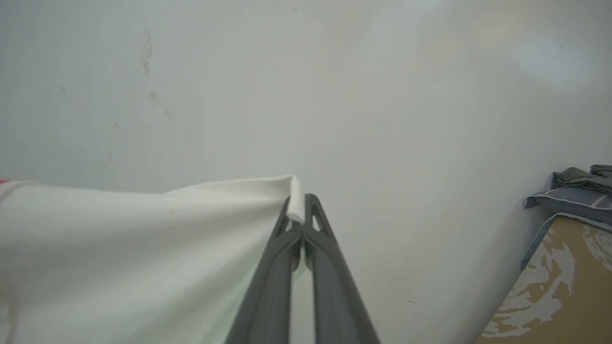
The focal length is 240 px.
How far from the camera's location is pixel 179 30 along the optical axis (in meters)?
0.416

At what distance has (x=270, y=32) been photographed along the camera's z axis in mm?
427
